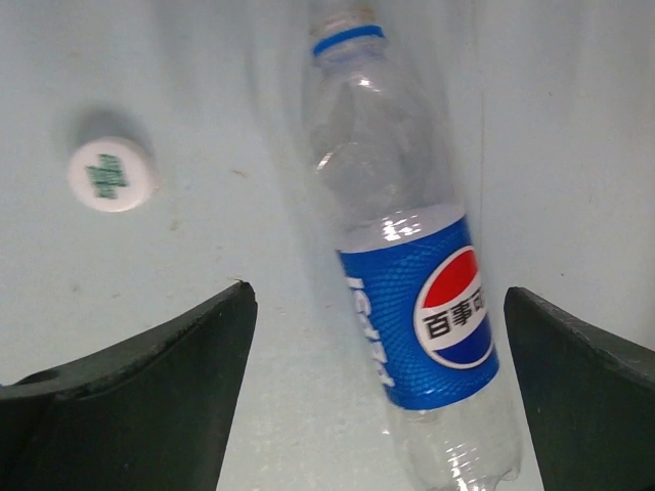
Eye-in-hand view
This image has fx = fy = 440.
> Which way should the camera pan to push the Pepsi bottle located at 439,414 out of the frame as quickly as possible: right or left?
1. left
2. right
1. left
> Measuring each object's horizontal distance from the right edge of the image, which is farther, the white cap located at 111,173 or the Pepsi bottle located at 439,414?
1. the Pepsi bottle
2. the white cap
2. the white cap
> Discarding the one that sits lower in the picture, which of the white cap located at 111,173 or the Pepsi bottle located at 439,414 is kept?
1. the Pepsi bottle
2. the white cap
2. the white cap
